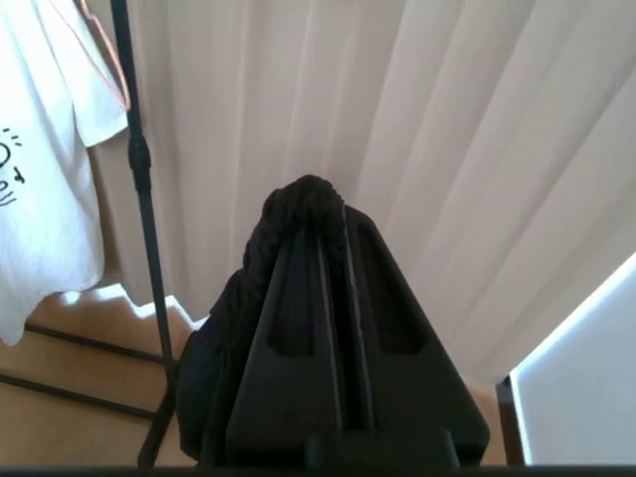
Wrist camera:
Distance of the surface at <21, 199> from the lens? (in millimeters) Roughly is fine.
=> approximately 784mm
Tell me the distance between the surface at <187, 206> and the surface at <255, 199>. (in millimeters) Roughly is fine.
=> approximately 168mm
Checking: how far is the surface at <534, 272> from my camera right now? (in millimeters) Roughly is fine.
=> approximately 1040mm
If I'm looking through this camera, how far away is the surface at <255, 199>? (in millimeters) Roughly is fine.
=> approximately 1005mm
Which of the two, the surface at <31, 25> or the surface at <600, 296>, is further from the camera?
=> the surface at <600, 296>
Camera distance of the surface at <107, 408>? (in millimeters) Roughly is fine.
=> approximately 1119mm
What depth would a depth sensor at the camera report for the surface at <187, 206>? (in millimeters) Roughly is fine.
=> approximately 1024mm
